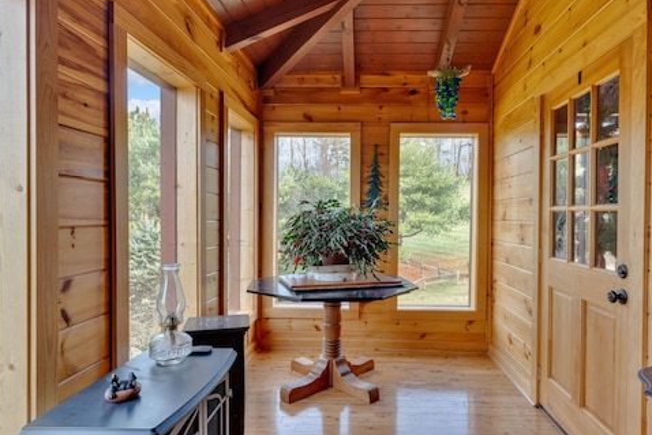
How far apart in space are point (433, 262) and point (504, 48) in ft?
6.01

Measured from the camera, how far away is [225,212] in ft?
9.22

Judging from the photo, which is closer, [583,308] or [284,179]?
[583,308]

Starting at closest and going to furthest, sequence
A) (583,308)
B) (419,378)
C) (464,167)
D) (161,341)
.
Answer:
1. (161,341)
2. (583,308)
3. (419,378)
4. (464,167)

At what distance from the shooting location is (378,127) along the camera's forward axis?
3.47m

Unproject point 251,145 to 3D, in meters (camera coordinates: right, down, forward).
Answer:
(-0.62, -0.62, 3.52)

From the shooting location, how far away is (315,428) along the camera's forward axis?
230 cm

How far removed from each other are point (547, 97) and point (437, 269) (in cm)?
167

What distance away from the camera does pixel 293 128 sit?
3.55 m

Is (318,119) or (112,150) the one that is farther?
(318,119)

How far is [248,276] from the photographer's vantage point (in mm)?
3502

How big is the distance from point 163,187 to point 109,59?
908mm

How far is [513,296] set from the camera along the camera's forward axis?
2.89 metres

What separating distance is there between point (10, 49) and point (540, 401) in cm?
300

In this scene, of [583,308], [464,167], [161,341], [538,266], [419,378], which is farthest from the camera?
[464,167]

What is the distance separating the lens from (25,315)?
120 cm

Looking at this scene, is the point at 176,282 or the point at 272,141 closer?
the point at 176,282

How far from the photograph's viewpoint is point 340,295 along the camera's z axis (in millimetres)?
2409

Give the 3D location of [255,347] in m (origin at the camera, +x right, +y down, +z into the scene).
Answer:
(-0.58, 1.09, 3.50)

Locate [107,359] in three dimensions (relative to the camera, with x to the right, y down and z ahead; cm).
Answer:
(-79, 51, 155)

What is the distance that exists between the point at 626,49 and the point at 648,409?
148 centimetres

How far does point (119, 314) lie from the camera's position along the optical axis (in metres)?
1.59

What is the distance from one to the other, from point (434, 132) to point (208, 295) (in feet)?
7.27
